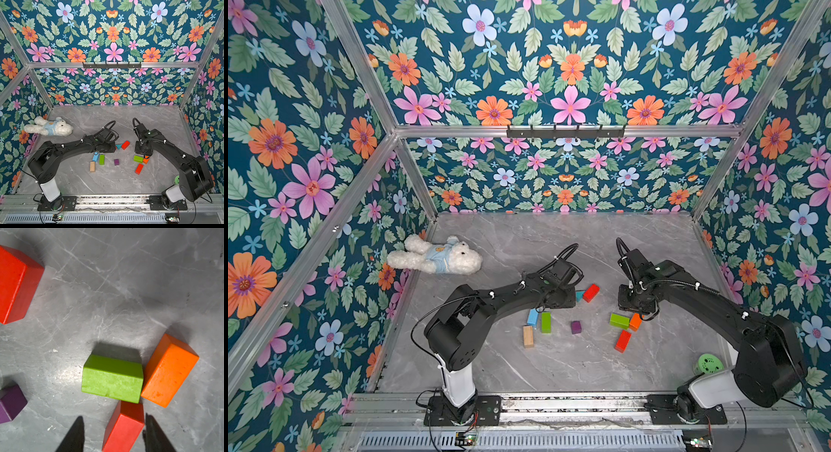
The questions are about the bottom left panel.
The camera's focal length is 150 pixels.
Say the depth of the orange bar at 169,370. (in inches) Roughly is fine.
6 inches
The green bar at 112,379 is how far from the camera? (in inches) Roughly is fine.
6 inches
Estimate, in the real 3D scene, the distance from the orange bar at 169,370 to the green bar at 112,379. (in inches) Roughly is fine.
2 inches
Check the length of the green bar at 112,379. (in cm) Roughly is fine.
6 centimeters
